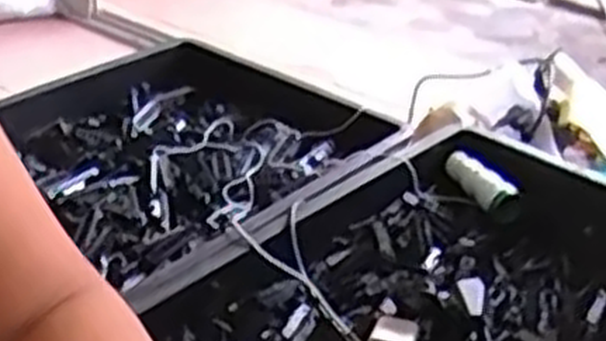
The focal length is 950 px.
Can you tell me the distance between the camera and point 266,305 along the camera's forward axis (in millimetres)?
933

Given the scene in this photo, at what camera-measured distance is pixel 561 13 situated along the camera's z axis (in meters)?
2.345

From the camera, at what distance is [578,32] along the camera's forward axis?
236.3cm

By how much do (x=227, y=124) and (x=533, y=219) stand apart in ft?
1.291

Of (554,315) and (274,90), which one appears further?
(274,90)

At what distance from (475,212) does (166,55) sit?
1.652 feet

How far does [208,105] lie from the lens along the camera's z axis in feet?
4.166

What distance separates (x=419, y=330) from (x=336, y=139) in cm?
33.8

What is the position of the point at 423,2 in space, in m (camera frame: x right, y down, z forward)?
(0.321, -0.449, 2.548)

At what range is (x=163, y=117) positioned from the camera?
1.242 meters

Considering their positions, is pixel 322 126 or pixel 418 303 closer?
pixel 418 303

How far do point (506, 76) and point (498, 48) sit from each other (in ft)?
2.982

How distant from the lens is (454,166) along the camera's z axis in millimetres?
1154

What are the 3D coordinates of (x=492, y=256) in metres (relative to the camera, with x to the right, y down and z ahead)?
(0.204, 0.092, 1.054)

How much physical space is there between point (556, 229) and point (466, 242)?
10.1 centimetres

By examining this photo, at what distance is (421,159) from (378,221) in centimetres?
14.4

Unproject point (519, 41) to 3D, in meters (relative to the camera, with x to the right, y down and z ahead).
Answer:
(0.517, -0.311, 2.320)

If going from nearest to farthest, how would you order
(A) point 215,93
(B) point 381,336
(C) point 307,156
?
(B) point 381,336, (C) point 307,156, (A) point 215,93

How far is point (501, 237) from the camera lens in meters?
1.085

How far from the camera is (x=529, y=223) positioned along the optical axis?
108.3 centimetres

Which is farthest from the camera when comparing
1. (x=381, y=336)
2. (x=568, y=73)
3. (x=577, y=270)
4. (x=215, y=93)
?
(x=568, y=73)

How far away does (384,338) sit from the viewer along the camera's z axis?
89.4 cm

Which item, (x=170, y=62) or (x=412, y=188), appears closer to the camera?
(x=412, y=188)
